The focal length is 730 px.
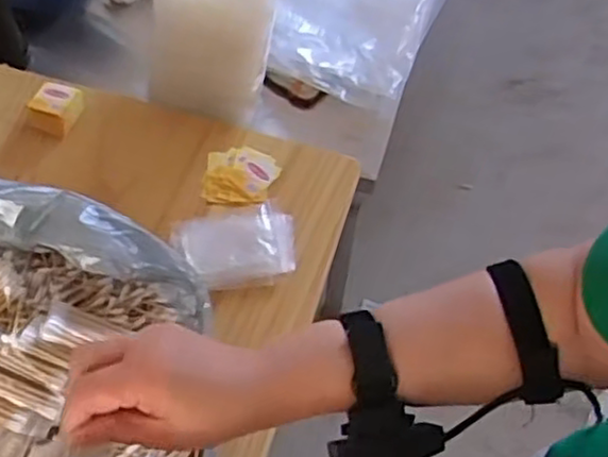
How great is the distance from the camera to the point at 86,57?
102.8 centimetres

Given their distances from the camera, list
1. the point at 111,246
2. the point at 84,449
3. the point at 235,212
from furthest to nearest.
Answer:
the point at 235,212
the point at 111,246
the point at 84,449

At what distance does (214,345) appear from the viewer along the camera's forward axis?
1.531ft

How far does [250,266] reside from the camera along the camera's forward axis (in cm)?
72.0

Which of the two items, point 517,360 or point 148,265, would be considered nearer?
point 517,360

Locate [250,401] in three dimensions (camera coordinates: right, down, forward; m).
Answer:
(-0.033, 0.106, 0.446)

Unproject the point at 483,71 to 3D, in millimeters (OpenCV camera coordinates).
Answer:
(386, -337, 1583)

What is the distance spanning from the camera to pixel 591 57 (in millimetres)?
1613

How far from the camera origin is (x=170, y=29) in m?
0.797

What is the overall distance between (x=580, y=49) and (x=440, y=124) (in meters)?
0.388

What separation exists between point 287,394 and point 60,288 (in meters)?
0.253

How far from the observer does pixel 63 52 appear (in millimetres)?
1008

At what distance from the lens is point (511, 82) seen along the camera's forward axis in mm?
1585

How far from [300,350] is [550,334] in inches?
6.24

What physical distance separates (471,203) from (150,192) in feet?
2.594

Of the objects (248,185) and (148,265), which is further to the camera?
(248,185)

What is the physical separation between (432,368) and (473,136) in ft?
3.686

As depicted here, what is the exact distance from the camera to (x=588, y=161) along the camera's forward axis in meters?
1.506

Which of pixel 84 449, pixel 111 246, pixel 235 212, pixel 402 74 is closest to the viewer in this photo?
pixel 84 449

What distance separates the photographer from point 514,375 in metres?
0.461

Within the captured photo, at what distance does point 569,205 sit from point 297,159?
0.820m

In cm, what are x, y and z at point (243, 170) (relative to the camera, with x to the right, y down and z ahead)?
(-6.5, -6.2, 79.3)

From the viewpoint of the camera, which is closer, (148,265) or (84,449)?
(84,449)
